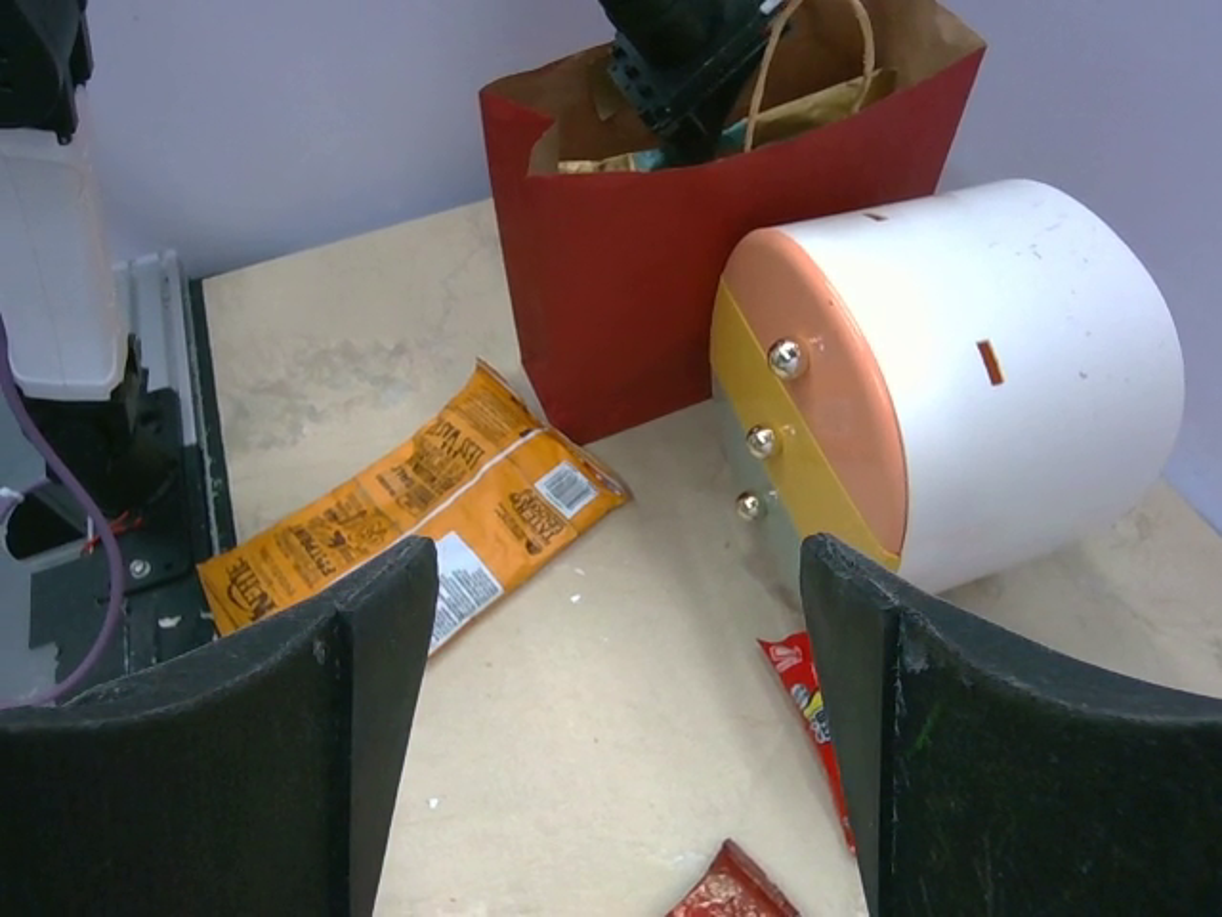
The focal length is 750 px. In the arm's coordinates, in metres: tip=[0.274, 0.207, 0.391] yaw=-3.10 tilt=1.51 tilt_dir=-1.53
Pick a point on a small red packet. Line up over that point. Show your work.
Small red packet: pixel (791, 658)
Going straight down, the gripper lands at: (642, 853)
Error right in the image ~ 0.101 m
Error up in the image ~ 0.110 m
Image right, in the arm's axes = (cos(yaw), sin(yaw)) = (cos(-3.10), sin(-3.10)) = (-0.999, -0.042)
Image up, in the arm's axes = (-sin(yaw), cos(yaw)) = (0.042, -0.999)
Move = error right * image right + error up * image up = 0.101 * (-0.999, -0.042) + 0.110 * (0.042, -0.999) = (-0.096, -0.114) m
Target = tip + move = (0.274, 0.207) + (-0.096, -0.114) = (0.178, 0.093) m
Distance to move = sqrt((-0.096)**2 + (-0.114)**2) = 0.149 m
Lined up to begin with (within 0.02 m)? 0.149 >= 0.02, so no
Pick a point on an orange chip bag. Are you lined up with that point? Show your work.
Orange chip bag: pixel (485, 482)
Going straight down, the gripper lands at: (642, 853)
Error right in the image ~ -0.114 m
Error up in the image ~ 0.251 m
Image right, in the arm's axes = (cos(yaw), sin(yaw)) = (cos(-3.10), sin(-3.10)) = (-0.999, -0.042)
Image up, in the arm's axes = (-sin(yaw), cos(yaw)) = (0.042, -0.999)
Move = error right * image right + error up * image up = -0.114 * (-0.999, -0.042) + 0.251 * (0.042, -0.999) = (0.124, -0.246) m
Target = tip + move = (0.274, 0.207) + (0.124, -0.246) = (0.398, -0.039) m
Distance to move = sqrt(0.124**2 + (-0.246)**2) = 0.275 m
Lined up (within 0.02 m)? 0.275 >= 0.02, so no
